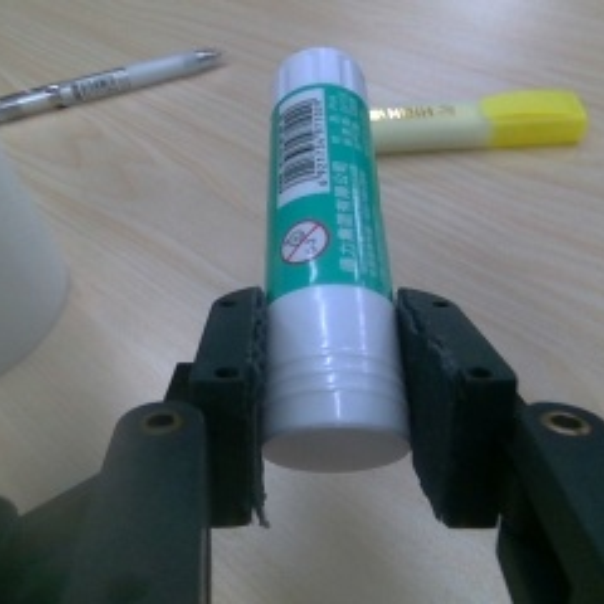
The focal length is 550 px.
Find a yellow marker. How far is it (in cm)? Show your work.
Pixel: (492, 122)
Opposite edges: (478, 99), (480, 147)
Size in pixels = sqrt((480 - 478)^2 + (147 - 99)^2) = 48 px
Physical size ≈ 2.1 cm
Depth = focal length * physical size / size in pixels = 550 * 2.1 / 48 = 24.1 cm
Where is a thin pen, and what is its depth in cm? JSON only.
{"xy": [101, 84], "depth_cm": 28.8}
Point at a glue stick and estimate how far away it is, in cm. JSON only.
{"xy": [325, 252], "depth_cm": 9.9}
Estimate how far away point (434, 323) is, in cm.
8.6
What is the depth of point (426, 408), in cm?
8.1
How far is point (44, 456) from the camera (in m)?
0.169
